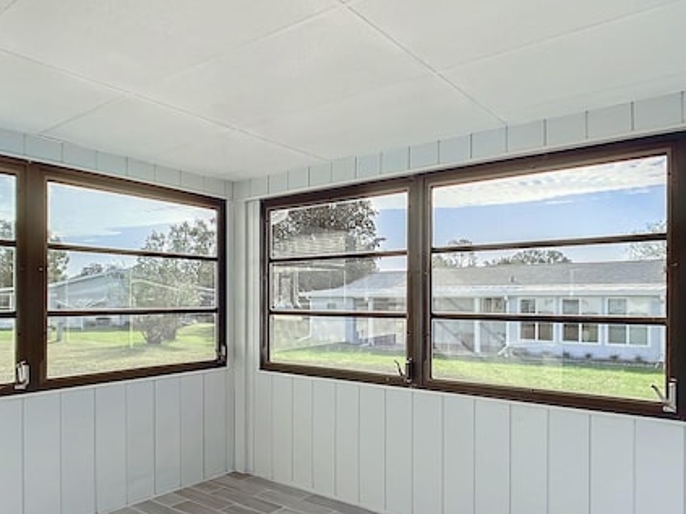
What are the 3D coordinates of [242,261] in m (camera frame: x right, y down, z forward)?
(-0.87, 0.05, 4.78)

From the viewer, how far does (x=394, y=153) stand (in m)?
3.82

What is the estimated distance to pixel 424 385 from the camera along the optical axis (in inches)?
142

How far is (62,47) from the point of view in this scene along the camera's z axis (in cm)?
227

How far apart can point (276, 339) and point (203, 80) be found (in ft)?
8.15

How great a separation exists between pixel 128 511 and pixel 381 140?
10.2ft

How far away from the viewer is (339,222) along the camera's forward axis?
167 inches

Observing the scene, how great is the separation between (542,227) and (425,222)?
2.57 feet

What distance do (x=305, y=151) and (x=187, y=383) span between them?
207 cm

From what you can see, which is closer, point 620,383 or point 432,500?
point 620,383

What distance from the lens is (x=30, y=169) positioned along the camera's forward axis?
11.5ft

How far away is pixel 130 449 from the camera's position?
391 centimetres

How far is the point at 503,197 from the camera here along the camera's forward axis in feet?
11.2

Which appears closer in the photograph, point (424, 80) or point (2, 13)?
point (2, 13)

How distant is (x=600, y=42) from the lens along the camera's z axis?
7.25 feet

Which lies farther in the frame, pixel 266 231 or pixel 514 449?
pixel 266 231

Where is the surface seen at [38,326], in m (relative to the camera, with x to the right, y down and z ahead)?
(-1.93, 0.45, 3.50)

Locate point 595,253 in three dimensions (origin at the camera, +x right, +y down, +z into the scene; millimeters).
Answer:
(1424, -15, 3050)

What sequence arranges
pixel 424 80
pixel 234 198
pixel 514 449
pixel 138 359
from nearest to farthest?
pixel 424 80, pixel 514 449, pixel 138 359, pixel 234 198

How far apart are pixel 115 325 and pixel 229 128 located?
170cm

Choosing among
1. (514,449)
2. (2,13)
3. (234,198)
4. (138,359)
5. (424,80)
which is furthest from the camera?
(234,198)

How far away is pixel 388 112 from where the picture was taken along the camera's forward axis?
3055mm

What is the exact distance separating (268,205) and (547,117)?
7.85 ft
